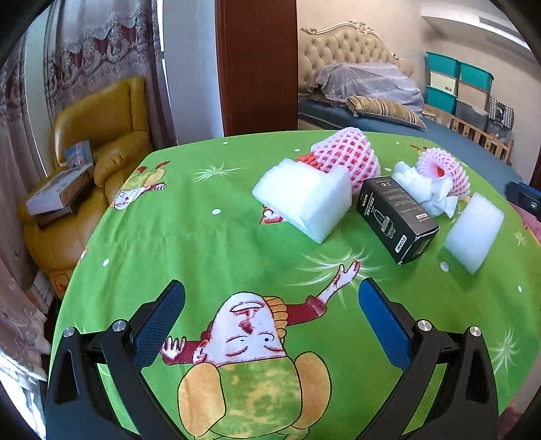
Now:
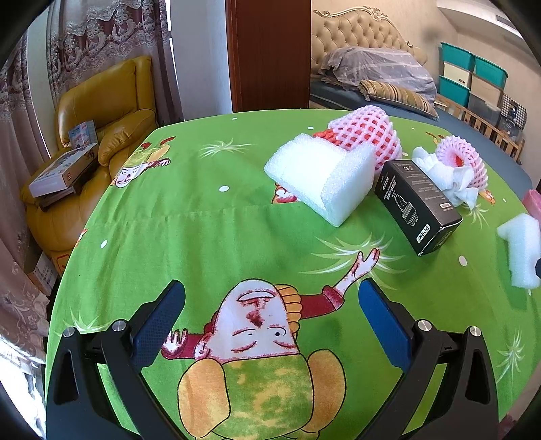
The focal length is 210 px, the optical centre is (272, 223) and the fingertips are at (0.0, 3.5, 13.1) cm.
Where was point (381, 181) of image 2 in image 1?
[361, 198]
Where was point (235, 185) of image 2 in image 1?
[227, 208]
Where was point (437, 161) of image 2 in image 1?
[417, 175]
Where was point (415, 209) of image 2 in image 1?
[392, 222]
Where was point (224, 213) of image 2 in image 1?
[217, 234]
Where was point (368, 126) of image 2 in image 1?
[347, 147]
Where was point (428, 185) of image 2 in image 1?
[404, 199]
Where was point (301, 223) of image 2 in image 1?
[286, 240]
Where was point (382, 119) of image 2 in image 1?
[359, 140]
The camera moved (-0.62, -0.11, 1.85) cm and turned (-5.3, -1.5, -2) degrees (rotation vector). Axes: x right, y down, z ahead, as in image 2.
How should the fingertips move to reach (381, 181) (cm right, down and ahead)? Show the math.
In image 1: (361, 198)
Lens distortion: too large to triangulate
Depth by eye ≈ 18.3 cm
Right of the camera ≈ 10.8 cm
Down from the camera ≈ -4.2 cm
From the fingertips = (right, down, depth) - fingertips = (10.8, -4.2, 18.3) - (0.0, 3.5, 13.1) = (10.8, -7.7, 5.2) cm
Would closing now pinch that exact spot? no
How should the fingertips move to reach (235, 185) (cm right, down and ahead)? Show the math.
In image 1: (227, 208)
Lens distortion: small
Without the rotation = (227, 208) rotated by (5.3, 1.5, 2) degrees = (233, 187)
Parallax in x = 233 - 235 = -2 px, too small to triangulate
Depth by eye ≈ 21.7 cm
Right of the camera ≈ -3.9 cm
Down from the camera ≈ -4.1 cm
From the fingertips = (right, down, depth) - fingertips = (-3.9, -4.1, 21.7) - (0.0, 3.5, 13.1) = (-3.9, -7.6, 8.6) cm
Would closing now pinch that exact spot? no
